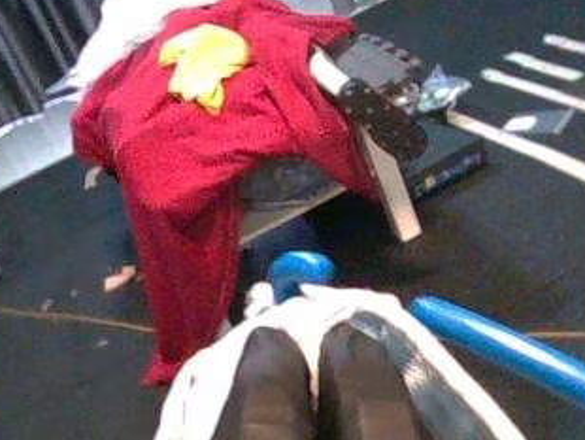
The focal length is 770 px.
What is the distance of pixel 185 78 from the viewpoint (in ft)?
4.732

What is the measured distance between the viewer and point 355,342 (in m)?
0.088

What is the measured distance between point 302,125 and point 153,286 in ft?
1.320

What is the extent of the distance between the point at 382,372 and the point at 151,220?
1.237 m

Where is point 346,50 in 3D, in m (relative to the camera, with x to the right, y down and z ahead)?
(0.100, -0.318, 1.474)

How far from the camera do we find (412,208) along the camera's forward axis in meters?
1.602

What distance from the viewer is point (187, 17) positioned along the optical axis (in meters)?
1.648

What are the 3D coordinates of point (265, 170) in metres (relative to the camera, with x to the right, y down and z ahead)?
(-0.053, -0.091, 1.477)

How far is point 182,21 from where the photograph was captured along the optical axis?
1.639 meters

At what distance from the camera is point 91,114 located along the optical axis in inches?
67.48

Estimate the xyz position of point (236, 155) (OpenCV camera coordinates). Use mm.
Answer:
(-93, -104, 1281)

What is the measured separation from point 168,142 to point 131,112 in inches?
6.56

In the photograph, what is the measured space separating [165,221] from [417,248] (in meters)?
0.553

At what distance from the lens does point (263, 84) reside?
137.7 centimetres

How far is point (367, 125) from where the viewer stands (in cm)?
123.7

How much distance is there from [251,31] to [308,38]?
0.190m

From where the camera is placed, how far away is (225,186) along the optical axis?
1268 millimetres
